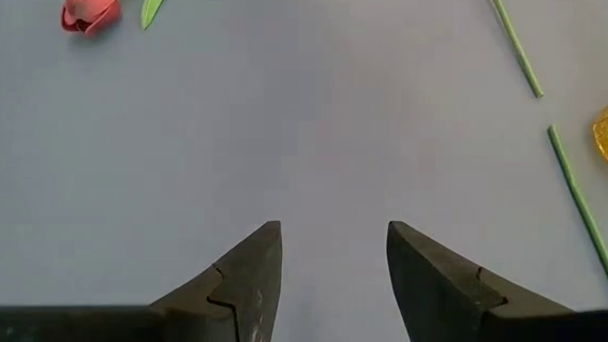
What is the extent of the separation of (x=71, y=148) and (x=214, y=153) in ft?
0.335

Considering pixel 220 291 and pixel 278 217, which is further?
pixel 278 217

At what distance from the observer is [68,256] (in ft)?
0.697

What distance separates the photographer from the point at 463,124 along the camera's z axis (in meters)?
0.253

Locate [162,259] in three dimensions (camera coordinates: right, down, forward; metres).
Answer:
(-0.088, 0.055, 0.212)

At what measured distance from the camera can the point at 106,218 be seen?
222mm

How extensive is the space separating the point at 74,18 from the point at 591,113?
1.317ft

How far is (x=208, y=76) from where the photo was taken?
267 mm

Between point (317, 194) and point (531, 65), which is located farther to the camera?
point (531, 65)

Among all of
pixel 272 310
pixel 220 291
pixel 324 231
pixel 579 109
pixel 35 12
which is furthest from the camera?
pixel 35 12

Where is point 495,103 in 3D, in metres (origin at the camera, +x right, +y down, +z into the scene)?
(0.144, -0.051, 0.260)

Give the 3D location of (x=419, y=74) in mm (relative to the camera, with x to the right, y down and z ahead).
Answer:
(90, -75, 270)

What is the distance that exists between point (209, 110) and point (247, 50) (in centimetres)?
6.1

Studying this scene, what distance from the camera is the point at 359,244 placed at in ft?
0.711

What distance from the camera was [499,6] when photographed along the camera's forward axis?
29.8 cm

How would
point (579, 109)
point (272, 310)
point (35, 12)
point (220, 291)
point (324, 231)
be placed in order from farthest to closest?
point (35, 12)
point (579, 109)
point (324, 231)
point (272, 310)
point (220, 291)

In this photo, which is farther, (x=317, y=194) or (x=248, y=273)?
(x=317, y=194)

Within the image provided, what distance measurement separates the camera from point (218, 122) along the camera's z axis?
0.824ft

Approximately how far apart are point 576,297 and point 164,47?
33.5 cm

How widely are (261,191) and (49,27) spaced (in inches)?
9.10

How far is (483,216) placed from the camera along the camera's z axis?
0.225m

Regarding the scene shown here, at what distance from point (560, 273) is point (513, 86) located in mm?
140

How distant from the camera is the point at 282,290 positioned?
0.674 feet
